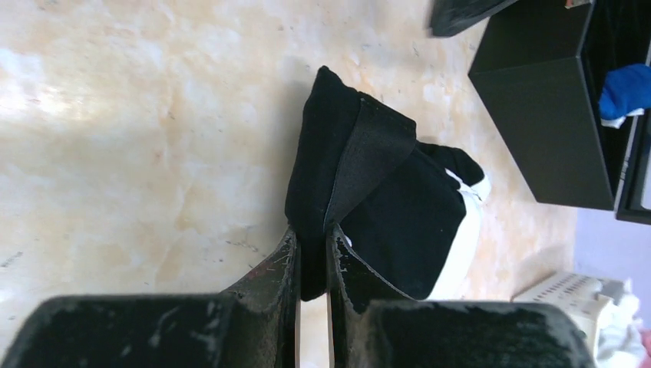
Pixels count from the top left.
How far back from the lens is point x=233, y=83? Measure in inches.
5.7 in
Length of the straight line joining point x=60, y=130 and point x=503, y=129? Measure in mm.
339 mm
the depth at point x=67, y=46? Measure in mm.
107 mm
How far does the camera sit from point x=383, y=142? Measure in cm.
15.3 cm
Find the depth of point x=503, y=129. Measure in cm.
32.1 cm
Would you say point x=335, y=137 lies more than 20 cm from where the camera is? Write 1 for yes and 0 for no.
0
